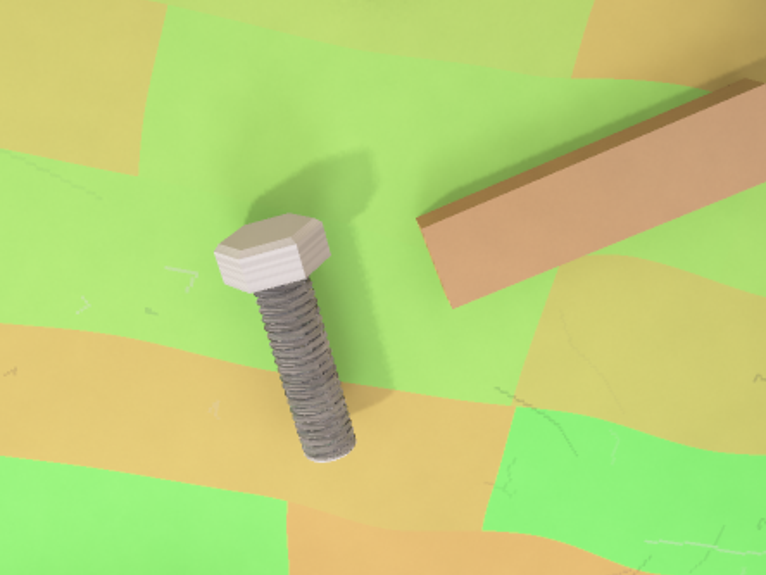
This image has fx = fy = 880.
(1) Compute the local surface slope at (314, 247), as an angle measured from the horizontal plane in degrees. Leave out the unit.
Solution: 60
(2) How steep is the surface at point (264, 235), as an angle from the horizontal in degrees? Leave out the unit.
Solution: 89
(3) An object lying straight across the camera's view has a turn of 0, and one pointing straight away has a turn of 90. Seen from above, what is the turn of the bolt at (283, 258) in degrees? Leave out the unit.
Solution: 77
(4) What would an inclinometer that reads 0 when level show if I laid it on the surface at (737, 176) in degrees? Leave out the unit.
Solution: 0
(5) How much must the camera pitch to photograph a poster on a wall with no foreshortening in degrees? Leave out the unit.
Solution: 69
